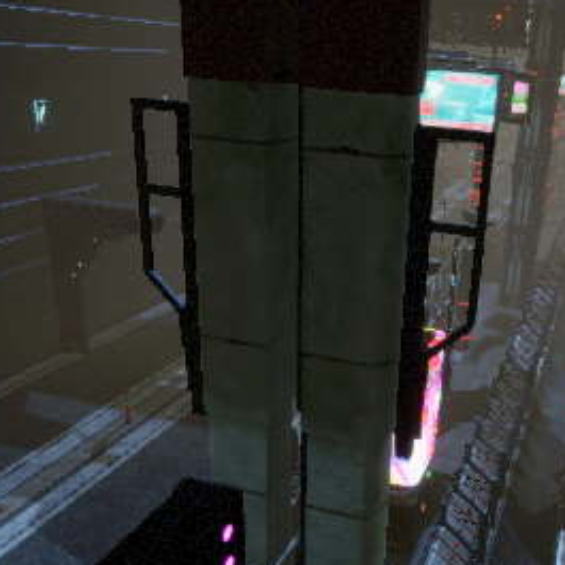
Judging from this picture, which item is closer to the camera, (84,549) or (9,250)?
(84,549)

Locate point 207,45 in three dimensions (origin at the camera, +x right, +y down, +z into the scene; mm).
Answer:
(-589, -2071, 6384)

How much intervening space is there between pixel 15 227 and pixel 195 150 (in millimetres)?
15688

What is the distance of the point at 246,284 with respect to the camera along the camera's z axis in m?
6.95

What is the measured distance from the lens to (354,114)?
5.96 meters

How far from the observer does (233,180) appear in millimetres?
6686

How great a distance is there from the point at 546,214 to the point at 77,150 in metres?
29.3

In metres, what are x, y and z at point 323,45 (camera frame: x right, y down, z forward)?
(0.39, -1.98, 5.89)

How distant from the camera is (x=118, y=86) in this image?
24.3 m

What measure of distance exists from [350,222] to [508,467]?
39.3ft

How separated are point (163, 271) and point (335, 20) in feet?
74.4

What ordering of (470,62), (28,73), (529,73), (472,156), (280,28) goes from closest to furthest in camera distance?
(280,28)
(470,62)
(529,73)
(28,73)
(472,156)

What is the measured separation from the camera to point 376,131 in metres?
5.91

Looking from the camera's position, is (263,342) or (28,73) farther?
(28,73)

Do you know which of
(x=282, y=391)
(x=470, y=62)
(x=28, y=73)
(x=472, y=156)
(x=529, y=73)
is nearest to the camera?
(x=282, y=391)

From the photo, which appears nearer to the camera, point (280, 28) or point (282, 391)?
point (280, 28)

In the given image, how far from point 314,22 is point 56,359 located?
18956 mm

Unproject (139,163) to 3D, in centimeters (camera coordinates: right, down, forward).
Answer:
(-138, -121, 753)

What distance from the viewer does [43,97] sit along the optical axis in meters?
21.7

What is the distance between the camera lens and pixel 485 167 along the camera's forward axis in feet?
19.3

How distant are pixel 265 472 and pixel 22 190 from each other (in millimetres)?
15856

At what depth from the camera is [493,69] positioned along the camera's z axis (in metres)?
13.9

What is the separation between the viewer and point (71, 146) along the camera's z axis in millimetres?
22841
